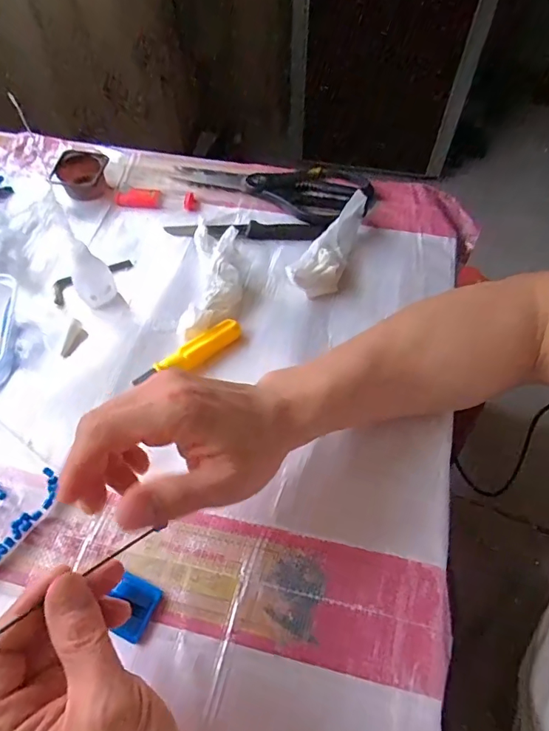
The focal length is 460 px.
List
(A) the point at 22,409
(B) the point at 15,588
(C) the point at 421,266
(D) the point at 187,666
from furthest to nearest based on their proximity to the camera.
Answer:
(C) the point at 421,266 > (A) the point at 22,409 > (B) the point at 15,588 > (D) the point at 187,666

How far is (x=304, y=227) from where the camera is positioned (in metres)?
0.48

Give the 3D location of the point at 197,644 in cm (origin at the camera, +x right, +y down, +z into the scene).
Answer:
(-4.8, 17.4, 27.4)

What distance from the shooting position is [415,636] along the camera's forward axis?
0.28m

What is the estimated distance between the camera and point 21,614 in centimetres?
19.5

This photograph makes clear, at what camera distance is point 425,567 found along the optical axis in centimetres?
29.7

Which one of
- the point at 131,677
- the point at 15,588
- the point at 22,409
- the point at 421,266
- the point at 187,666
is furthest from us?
the point at 421,266

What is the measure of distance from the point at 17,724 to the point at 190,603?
0.12 metres

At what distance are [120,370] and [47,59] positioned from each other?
93.9cm

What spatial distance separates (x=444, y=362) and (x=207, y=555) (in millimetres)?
209

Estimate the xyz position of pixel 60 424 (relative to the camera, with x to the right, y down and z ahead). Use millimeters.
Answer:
(-170, 48, 358)

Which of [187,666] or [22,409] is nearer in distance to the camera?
[187,666]

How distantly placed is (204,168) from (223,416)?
0.40 metres

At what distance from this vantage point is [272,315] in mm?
421

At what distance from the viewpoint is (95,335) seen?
0.41 metres

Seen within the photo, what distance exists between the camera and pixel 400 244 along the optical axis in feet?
1.55

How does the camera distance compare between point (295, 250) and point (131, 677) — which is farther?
point (295, 250)

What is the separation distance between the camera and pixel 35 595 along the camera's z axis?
202 mm

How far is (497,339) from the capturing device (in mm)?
326

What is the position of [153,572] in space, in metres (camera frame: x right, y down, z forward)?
(-0.081, 0.139, 0.296)

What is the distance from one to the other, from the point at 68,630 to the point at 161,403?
10.8cm

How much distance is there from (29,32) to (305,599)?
1134mm

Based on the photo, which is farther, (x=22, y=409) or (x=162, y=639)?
(x=22, y=409)
